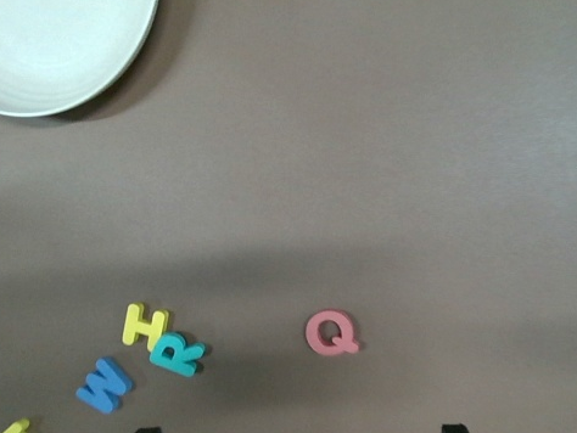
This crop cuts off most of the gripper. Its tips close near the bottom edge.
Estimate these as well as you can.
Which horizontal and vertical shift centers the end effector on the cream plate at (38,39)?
Left 20.1 centimetres; up 19.8 centimetres
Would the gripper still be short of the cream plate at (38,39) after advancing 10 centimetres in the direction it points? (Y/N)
Y
